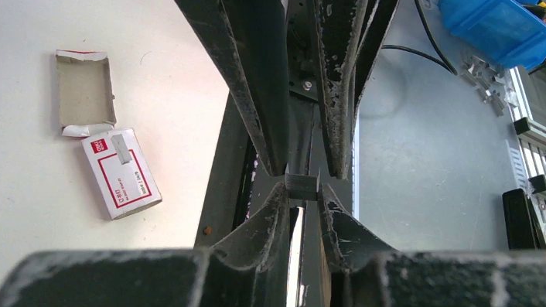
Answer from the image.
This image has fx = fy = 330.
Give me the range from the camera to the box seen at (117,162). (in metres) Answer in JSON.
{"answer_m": 0.263}
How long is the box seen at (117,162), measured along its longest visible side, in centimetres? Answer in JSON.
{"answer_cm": 7.0}
